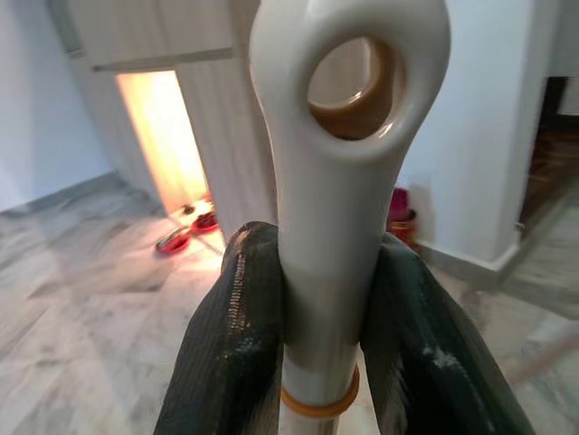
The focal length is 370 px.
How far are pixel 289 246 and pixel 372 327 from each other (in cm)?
2.5

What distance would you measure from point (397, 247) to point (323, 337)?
0.083 feet

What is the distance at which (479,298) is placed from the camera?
40.85 inches

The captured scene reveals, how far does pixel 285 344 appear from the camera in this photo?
8.7cm

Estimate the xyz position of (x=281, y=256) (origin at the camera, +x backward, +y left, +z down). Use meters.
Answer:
(-0.074, 0.002, 0.008)

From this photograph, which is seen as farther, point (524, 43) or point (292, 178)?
point (524, 43)

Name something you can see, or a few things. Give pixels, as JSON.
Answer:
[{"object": "white broom handle", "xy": [348, 82]}]

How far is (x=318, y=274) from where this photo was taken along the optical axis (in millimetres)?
70

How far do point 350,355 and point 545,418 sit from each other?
3.106 feet

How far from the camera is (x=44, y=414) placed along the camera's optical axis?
935 millimetres

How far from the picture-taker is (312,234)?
0.066 meters

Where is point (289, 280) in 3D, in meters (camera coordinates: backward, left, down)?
(-0.075, 0.001, 0.013)

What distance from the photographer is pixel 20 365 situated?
109.3cm

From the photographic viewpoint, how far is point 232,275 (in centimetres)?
6.7

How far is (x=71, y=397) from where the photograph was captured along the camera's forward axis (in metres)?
0.966

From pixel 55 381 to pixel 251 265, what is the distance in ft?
4.063

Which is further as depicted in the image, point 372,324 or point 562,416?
point 562,416

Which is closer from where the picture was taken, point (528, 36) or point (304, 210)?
point (304, 210)
